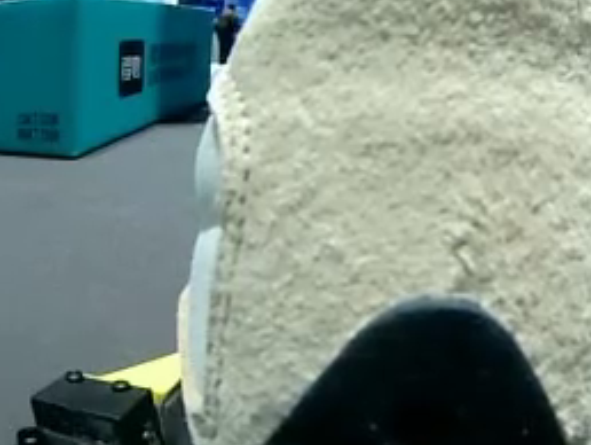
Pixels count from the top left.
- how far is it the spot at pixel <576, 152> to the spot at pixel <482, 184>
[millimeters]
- 14 millimeters
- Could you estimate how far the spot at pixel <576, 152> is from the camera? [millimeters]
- 56 millimeters
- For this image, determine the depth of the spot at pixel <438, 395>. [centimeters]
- 5.4 centimeters
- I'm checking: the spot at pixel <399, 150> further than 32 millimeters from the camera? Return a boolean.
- true
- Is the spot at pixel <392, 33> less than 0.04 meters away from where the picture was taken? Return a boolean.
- false
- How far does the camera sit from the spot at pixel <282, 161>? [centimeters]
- 6.3 centimeters
